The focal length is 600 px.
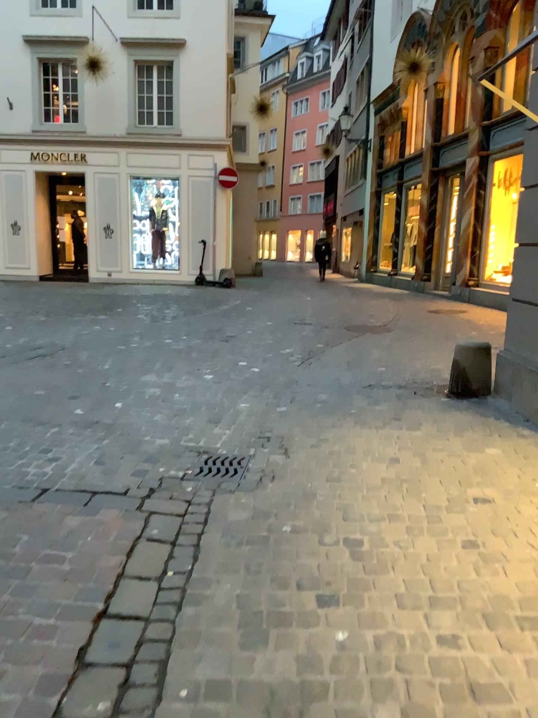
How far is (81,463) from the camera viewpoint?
128 inches

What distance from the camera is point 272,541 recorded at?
2484mm

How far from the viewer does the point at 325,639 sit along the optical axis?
188 cm

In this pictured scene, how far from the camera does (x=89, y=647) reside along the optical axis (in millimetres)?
1828

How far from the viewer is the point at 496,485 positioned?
294 centimetres

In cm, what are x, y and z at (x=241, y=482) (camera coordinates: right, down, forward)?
(-14, 68, 308)

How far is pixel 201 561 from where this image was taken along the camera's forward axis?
7.68ft

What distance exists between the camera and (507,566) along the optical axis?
2.26 meters

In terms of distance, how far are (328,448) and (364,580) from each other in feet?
4.45

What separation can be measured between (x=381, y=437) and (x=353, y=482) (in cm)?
72

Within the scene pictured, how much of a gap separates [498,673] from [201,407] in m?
2.91

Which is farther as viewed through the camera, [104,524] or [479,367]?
[479,367]

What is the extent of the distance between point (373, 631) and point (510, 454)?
70.6 inches

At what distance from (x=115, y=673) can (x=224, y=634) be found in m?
0.35

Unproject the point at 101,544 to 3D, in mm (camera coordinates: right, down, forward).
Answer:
(-679, 784, 2430)

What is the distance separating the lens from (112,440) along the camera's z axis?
3.61 metres

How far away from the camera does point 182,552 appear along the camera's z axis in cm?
240

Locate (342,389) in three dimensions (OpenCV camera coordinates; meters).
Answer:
(0.59, 0.31, 4.78)

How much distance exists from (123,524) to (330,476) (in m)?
1.09
